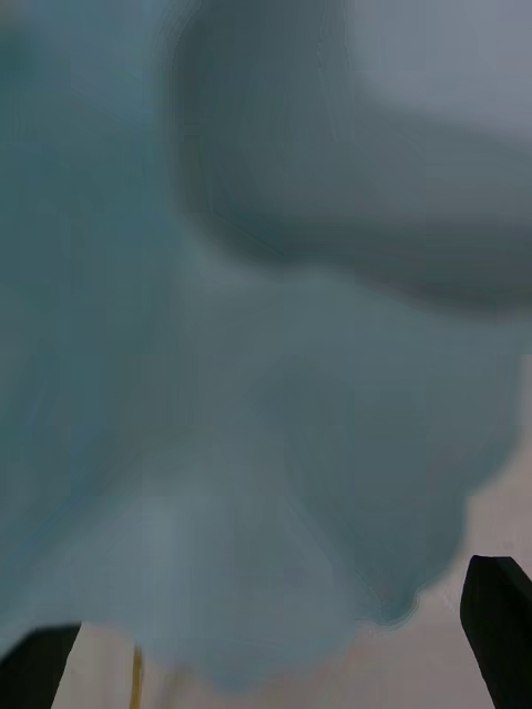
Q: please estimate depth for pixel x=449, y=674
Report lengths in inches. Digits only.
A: 5.5
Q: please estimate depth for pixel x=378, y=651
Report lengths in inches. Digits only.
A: 5.7
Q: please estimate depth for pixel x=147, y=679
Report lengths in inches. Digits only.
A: 5.8
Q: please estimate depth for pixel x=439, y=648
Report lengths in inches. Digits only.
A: 5.5
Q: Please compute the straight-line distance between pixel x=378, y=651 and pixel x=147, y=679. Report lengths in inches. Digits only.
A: 3.1
